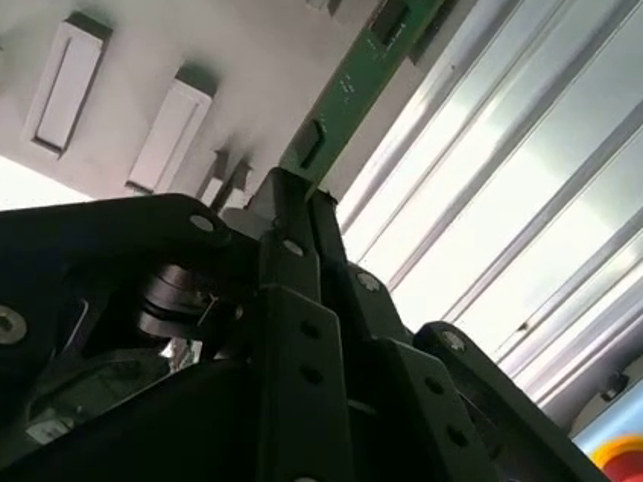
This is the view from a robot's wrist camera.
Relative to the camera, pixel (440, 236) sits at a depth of 30 cm.
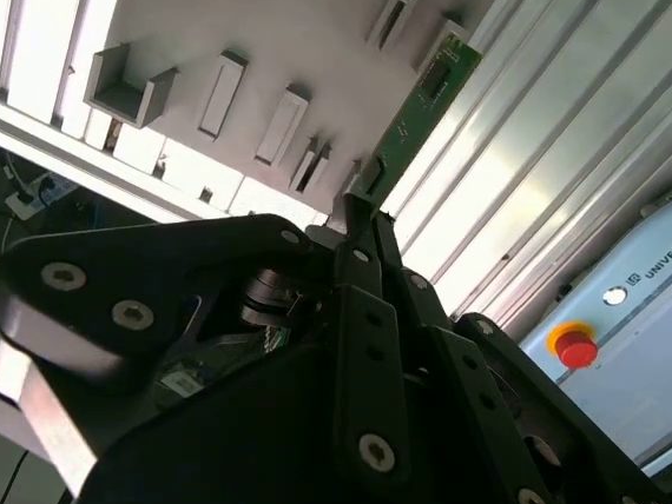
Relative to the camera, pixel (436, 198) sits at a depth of 36 cm.
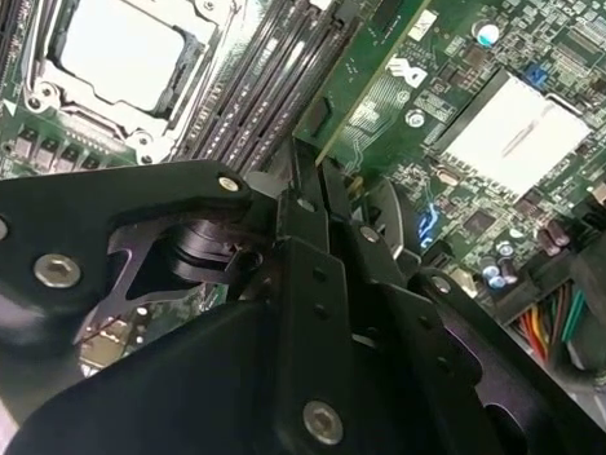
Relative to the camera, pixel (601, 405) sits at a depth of 23 cm.
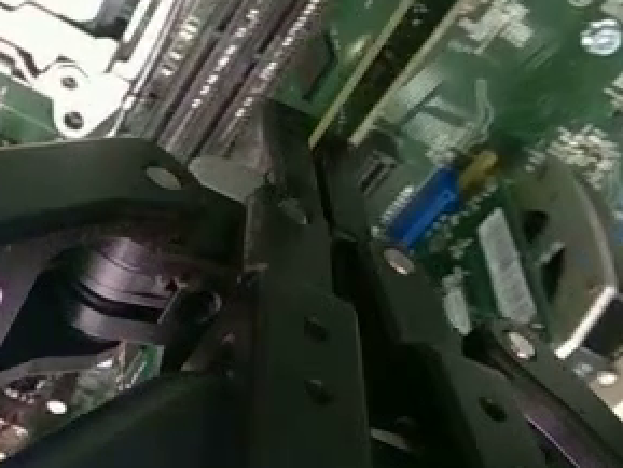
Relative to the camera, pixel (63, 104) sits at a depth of 20 cm.
